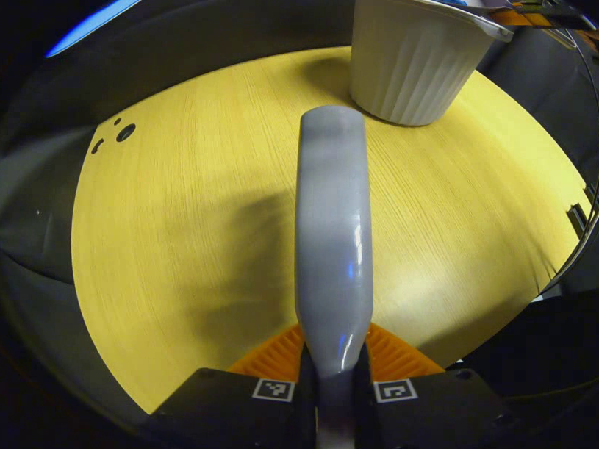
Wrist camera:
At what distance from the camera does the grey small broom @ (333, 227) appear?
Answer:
I'd estimate 10.6cm.
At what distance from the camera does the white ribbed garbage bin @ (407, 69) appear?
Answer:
I'd estimate 20.0cm.
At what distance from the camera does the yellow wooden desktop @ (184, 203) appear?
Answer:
I'd estimate 28.5cm.
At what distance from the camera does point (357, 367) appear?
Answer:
I'd estimate 8.8cm.
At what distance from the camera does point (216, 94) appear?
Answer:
I'd estimate 35.4cm.
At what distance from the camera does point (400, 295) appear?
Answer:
I'd estimate 22.8cm.
